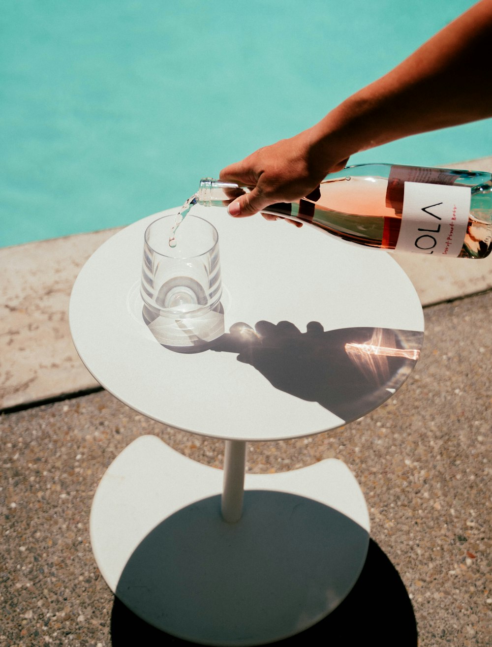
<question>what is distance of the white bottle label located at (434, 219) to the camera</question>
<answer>81.4 centimeters, roughly.</answer>
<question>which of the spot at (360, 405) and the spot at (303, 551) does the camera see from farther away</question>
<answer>The farther one is the spot at (303, 551).</answer>
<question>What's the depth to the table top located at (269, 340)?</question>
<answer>Close to 90.9 centimeters.</answer>
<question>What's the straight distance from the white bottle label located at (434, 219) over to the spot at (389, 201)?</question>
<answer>~8.8 centimeters</answer>
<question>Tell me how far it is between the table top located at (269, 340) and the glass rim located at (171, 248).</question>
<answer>Best guess: 17.1 centimeters.</answer>
